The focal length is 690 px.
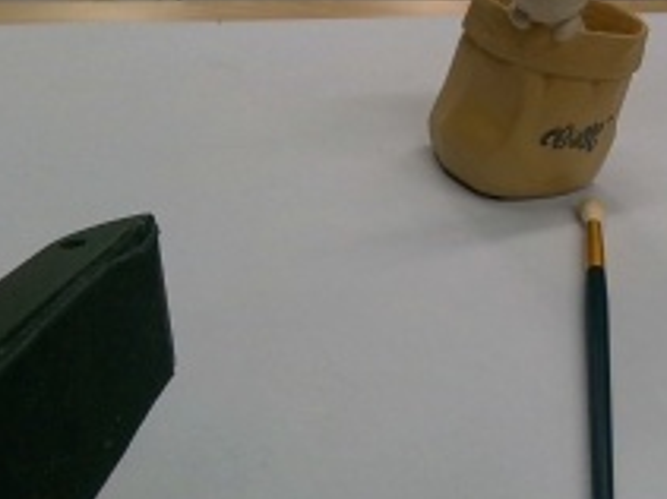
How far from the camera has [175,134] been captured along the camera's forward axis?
12.07 inches

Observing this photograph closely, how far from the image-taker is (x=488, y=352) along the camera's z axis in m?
0.22

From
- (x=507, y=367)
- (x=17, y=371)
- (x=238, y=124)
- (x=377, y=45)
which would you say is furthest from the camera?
(x=377, y=45)

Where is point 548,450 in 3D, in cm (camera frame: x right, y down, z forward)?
(6.0, 5.6, 18.6)

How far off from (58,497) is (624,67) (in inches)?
10.32

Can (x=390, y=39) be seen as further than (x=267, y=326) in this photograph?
Yes

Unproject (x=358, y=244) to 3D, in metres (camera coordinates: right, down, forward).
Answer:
(0.010, -0.002, 0.255)

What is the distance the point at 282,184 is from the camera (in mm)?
283

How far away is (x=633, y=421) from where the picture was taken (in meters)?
0.20

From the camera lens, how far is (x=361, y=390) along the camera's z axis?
0.20m

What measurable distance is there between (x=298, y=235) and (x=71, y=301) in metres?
0.18

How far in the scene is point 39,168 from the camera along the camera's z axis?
274 mm

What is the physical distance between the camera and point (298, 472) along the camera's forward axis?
175 mm

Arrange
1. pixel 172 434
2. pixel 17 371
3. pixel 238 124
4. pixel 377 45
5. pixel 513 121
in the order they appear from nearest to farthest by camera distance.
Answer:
pixel 17 371 → pixel 172 434 → pixel 513 121 → pixel 238 124 → pixel 377 45

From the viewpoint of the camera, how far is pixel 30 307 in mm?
72

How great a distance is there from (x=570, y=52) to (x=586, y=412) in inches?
5.43

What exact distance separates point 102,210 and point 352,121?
0.425 feet

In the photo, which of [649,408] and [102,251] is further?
[649,408]

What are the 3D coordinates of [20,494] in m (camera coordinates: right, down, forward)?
(-0.028, 0.022, 0.067)

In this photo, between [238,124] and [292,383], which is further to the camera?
[238,124]

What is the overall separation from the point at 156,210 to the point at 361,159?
0.307 ft

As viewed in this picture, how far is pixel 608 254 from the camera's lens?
26.7cm

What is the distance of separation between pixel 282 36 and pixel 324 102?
9.2 centimetres
